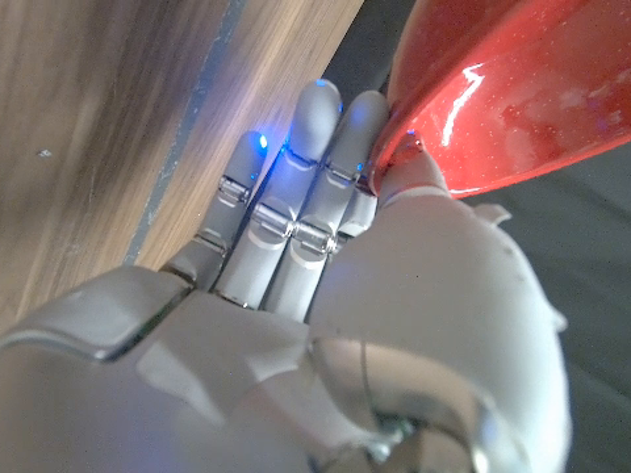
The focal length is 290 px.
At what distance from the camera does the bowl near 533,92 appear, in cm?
14.7 cm
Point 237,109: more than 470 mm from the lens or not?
no
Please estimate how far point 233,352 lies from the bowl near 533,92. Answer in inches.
6.7 in
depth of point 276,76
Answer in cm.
32.1 cm
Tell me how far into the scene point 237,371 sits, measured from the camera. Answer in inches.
2.4 in
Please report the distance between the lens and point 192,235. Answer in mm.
366 mm
